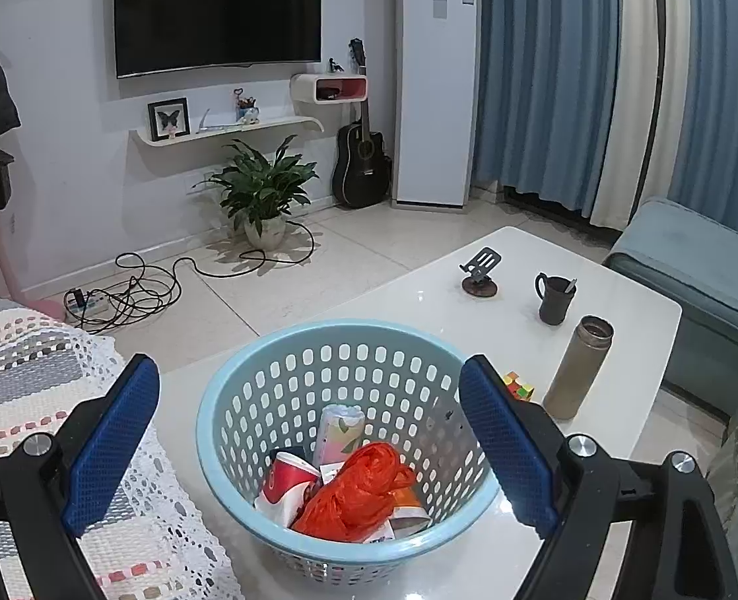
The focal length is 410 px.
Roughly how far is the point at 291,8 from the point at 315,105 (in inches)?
22.68

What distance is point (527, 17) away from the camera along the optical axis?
6.378ft

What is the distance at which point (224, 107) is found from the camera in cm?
171.7

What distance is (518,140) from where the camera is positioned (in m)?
2.37

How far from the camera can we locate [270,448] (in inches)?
17.92

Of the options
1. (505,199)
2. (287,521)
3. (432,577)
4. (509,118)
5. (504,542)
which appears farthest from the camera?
(505,199)

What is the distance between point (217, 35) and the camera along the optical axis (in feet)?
4.80

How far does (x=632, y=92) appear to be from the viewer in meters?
1.69

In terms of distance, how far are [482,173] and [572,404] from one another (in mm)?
2256

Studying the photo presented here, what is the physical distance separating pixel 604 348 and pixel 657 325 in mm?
523

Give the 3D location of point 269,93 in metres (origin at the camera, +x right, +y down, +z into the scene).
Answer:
(-0.494, -1.063, 1.860)

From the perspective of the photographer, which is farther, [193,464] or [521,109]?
[521,109]

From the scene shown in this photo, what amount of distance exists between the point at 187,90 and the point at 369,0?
51.44 inches

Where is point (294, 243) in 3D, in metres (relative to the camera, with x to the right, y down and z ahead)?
(-0.383, -0.290, 2.048)

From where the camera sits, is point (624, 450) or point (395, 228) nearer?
point (624, 450)

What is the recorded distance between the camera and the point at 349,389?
485 millimetres

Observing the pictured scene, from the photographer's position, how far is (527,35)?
2006mm

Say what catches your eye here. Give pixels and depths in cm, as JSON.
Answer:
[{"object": "white table", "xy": [446, 301], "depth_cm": 96.1}, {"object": "pale carton", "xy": [340, 430], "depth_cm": 44.7}]
